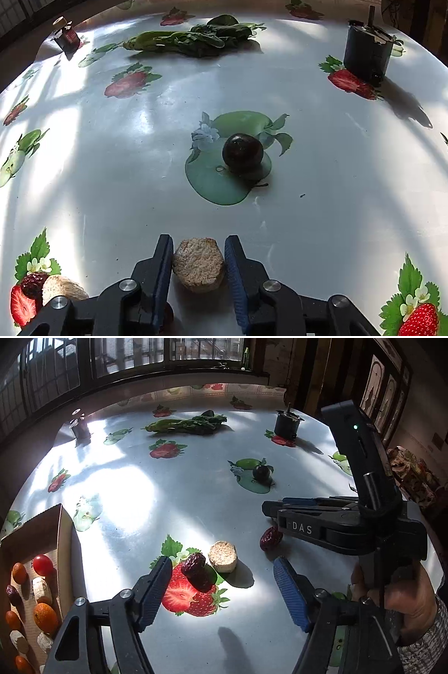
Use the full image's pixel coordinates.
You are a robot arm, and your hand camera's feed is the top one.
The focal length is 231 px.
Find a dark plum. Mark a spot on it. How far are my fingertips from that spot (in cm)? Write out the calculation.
Where the fingertips would meet: at (198, 245), depth ≈ 12.9 cm
Dark plum: at (243, 152), depth ≈ 14.3 cm
Ahead = object depth - fingertip depth = 14.3 - 12.9 = 1.4 cm
Right of the fingertips ≈ 2.9 cm
Down from the fingertips ≈ -5.5 cm
Distance = sqrt(ahead^2 + right^2 + down^2) = sqrt(1.4^2 + 2.9^2 + (-5.5)^2) = 6.4 cm
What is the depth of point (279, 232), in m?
0.13
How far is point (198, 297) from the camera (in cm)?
11.4
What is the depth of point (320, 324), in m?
0.06
